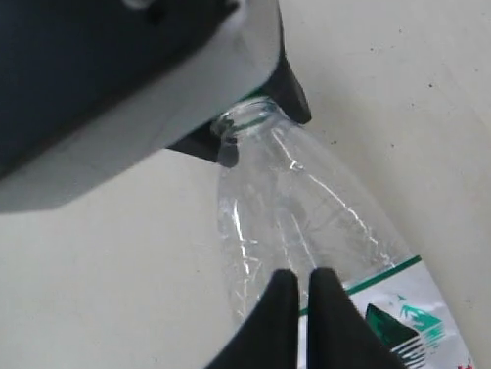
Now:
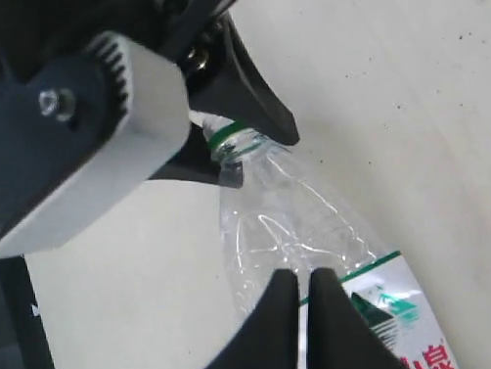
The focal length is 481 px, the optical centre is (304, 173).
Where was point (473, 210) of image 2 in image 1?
out of view
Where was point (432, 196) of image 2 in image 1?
[464, 183]
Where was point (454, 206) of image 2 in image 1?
[489, 195]
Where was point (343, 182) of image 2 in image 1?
[360, 165]
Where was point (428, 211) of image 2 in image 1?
[459, 200]
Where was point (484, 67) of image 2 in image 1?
out of view
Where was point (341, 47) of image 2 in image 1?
[366, 17]
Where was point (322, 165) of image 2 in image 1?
[335, 146]
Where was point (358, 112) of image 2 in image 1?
[382, 88]
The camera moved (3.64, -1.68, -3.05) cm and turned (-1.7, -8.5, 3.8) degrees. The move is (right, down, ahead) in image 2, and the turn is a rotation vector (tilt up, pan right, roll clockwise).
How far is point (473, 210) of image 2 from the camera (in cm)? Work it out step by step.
In image 1: out of view, so can't triangulate
Depth by eye ≈ 20.7 cm
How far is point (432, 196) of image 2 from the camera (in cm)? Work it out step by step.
In image 1: (464, 183)
Lens distortion: small
Without the rotation = (464, 183) rotated by (1.7, 8.5, -3.8) degrees = (548, 155)
Disparity in x = 548 - 432 = 116 px
Pixels from centre = 548 - 304 = 244 px
Depth = (focal length * move right - pixels from centre * move ahead) / disparity = (481 * 3.64 - 244 * (-3.05)) / 116 = (1750.84 - (-744.2)) / 116 = 2495.04 / 116 = 21.5 cm
